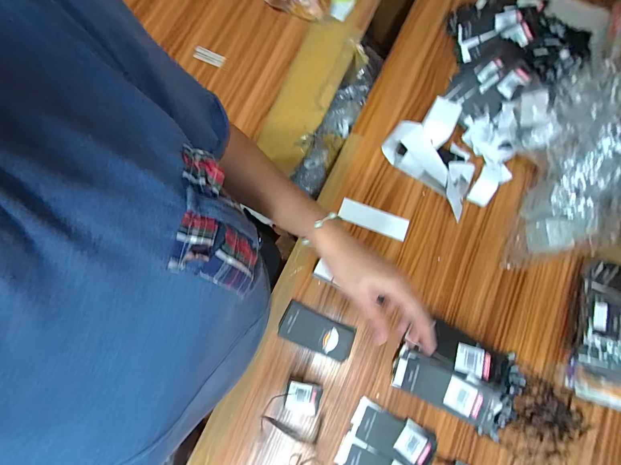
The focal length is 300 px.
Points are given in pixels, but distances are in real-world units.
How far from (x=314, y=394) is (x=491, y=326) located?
0.302 m

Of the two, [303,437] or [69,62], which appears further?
[303,437]

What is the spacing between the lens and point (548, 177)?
1.572ft

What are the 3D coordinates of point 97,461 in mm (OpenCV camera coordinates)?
(-122, 131, 172)

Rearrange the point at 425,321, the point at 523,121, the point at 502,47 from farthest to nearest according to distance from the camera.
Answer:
the point at 502,47 → the point at 523,121 → the point at 425,321

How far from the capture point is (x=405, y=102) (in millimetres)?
601

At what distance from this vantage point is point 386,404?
458mm

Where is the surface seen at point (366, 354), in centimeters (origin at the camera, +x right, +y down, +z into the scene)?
(8.7, 19.2, 47.1)

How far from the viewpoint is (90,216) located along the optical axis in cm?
14.8

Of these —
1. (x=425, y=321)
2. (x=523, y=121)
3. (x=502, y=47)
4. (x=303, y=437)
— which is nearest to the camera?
(x=425, y=321)

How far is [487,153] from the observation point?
53.8 centimetres

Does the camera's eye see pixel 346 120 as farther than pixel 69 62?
Yes

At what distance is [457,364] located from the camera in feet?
1.369

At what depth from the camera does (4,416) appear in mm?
141

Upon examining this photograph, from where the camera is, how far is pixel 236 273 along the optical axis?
22.4 cm

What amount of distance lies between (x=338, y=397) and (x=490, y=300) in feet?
0.949

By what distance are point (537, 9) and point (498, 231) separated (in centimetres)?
43.3

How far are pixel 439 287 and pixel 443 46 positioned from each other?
1.614 ft

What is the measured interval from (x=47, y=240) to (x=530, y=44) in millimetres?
744

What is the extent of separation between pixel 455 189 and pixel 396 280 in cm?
30.5

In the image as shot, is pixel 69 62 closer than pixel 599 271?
Yes

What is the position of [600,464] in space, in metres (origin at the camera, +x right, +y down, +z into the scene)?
(0.427, 0.342, 0.443)

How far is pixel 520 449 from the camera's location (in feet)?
1.458
